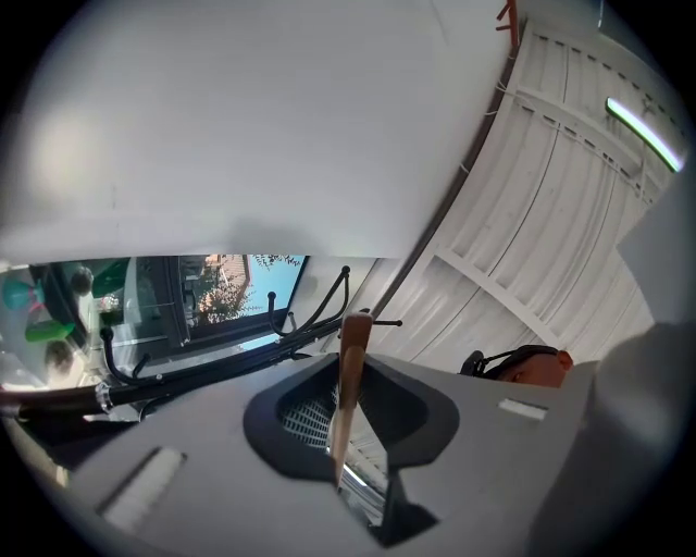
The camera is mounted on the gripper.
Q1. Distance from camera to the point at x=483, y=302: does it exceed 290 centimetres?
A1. No.

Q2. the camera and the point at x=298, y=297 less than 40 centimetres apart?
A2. No.

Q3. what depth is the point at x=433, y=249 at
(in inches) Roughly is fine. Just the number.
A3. 52

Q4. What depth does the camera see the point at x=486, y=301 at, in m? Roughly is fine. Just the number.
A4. 1.21

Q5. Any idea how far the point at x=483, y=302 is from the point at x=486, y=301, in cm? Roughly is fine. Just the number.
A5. 3

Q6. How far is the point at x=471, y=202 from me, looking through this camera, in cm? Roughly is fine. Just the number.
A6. 115

